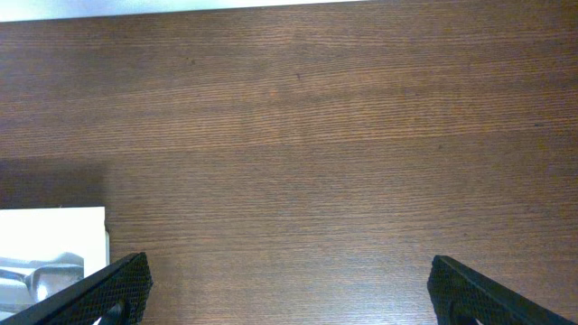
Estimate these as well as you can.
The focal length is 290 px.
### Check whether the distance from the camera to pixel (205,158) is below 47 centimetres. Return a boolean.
True

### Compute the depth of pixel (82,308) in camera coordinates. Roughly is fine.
About 7 centimetres

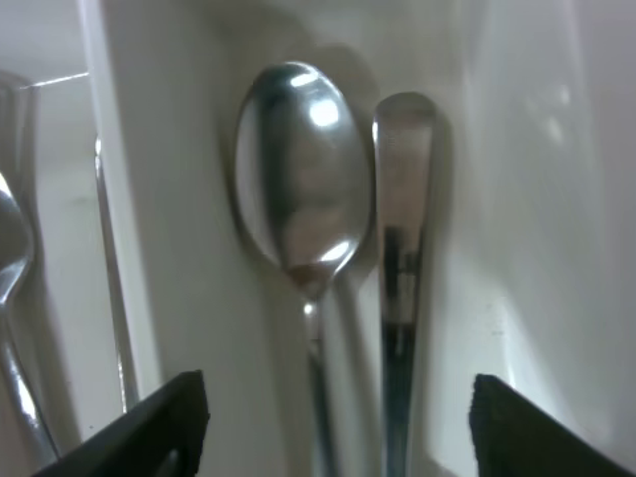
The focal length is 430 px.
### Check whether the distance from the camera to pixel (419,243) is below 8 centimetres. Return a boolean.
False

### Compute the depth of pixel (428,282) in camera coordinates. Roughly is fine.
About 13 centimetres

